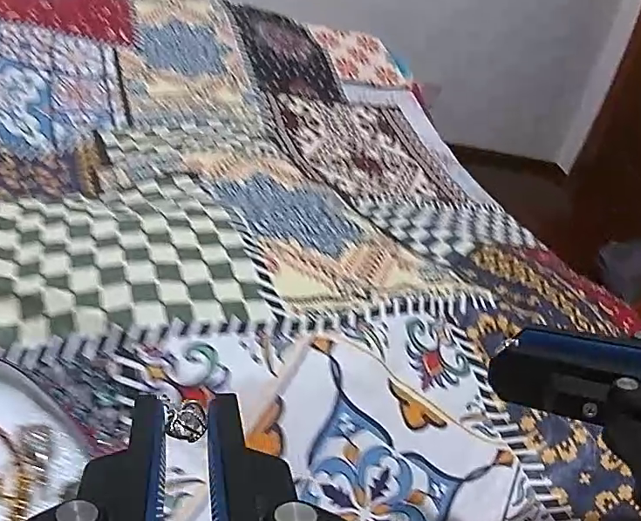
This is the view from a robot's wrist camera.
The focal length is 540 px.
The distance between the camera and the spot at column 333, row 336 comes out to 28.4 cm.
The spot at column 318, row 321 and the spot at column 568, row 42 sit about 212.8 cm from each other.
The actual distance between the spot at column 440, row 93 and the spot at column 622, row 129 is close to 80.4 cm.
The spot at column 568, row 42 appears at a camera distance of 190.2 cm.
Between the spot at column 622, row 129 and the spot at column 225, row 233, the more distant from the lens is the spot at column 622, row 129.
